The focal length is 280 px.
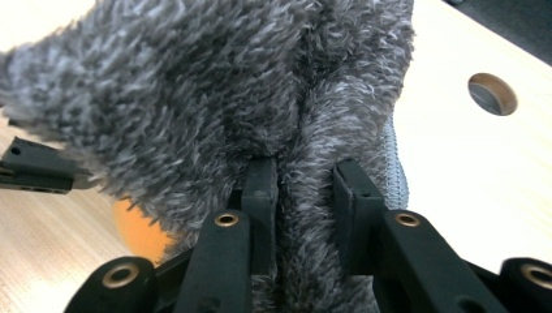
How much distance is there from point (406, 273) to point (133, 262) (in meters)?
0.057

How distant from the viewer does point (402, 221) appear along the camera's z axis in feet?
0.236

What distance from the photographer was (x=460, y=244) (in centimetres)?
20.6

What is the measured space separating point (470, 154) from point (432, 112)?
4.7cm

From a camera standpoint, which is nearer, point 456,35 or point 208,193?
point 208,193

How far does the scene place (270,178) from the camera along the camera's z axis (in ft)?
0.278

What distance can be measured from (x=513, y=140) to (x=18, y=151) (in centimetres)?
34.2

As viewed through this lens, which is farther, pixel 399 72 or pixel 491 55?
pixel 491 55

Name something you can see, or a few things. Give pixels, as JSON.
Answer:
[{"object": "grey fur", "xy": [194, 85]}]

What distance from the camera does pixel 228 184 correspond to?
0.304 feet

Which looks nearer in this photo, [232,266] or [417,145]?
[232,266]

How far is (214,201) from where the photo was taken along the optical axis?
89 mm

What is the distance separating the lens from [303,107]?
99 millimetres

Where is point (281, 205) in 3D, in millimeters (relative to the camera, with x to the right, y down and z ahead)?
(2, 16, 94)

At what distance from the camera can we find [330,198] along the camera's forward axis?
0.092 m

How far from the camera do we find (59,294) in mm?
163

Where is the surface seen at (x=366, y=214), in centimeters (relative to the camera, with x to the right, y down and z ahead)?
(2.4, 1.5, 7.5)
